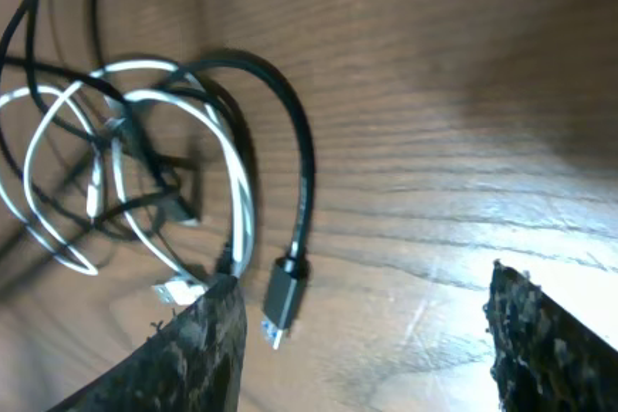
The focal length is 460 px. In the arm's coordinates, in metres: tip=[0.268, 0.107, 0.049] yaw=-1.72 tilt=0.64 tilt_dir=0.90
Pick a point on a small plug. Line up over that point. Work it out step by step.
Small plug: at (291, 270)
Where the gripper would land: (463, 242)
Gap right in the image: about -0.071 m
Gap up in the image: about -0.025 m
Image right, in the arm's axes = (cos(yaw), sin(yaw)) = (cos(-1.72), sin(-1.72)) = (-0.149, -0.989)
Image up, in the arm's axes = (-sin(yaw), cos(yaw)) = (0.989, -0.149)
Move = gap right * image right + gap up * image up = -0.071 * (-0.149, -0.989) + (-0.025) * (0.989, -0.149) = (-0.014, 0.074) m
Goal = tip + move = (0.268, 0.107) + (-0.014, 0.074) = (0.254, 0.181) m
Distance to move = sqrt((-0.014)^2 + 0.074^2) = 0.075 m
Lined up before moving (within 0.02 m)? 0.075 >= 0.02, so no
